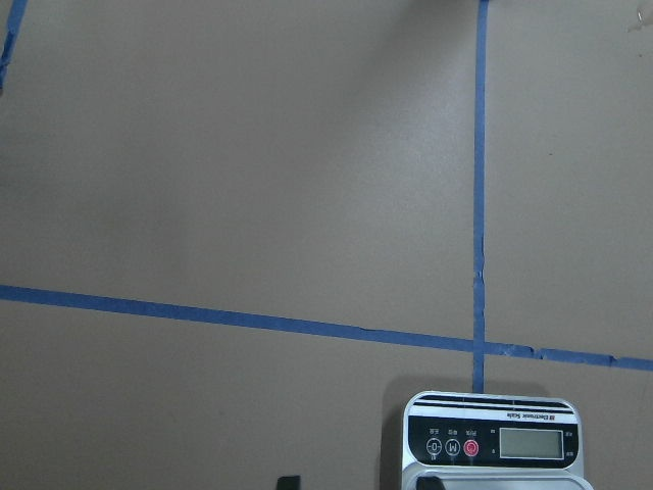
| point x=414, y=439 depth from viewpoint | 0.344m. |
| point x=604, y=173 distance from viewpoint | 0.456m. |
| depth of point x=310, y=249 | 0.378m. |
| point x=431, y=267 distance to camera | 0.397m. |
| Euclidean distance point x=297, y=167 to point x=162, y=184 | 0.106m. |
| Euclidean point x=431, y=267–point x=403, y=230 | 0.039m. |
